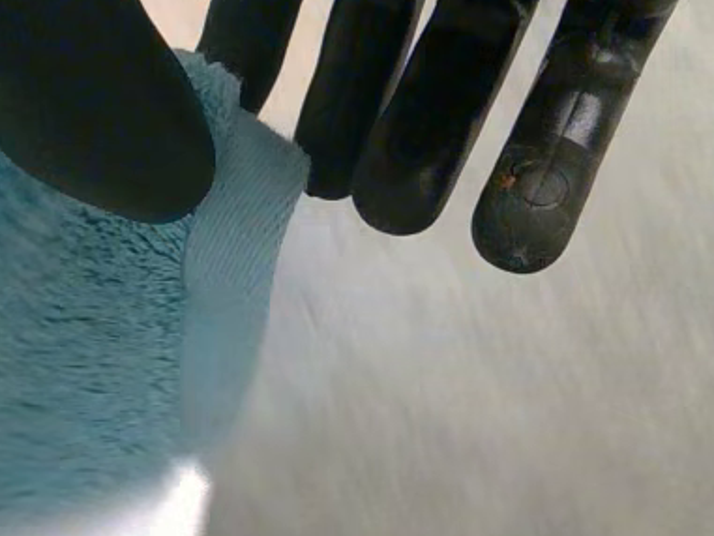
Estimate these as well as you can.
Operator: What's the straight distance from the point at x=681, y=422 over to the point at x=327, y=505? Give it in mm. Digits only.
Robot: 365
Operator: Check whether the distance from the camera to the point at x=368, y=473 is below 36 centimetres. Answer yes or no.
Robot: No.
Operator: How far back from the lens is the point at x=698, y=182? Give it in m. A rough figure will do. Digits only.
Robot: 0.63
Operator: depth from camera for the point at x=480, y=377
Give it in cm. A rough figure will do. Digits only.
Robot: 73
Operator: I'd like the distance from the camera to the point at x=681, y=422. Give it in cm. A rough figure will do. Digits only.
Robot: 74
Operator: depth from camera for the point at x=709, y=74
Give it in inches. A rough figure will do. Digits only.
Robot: 23
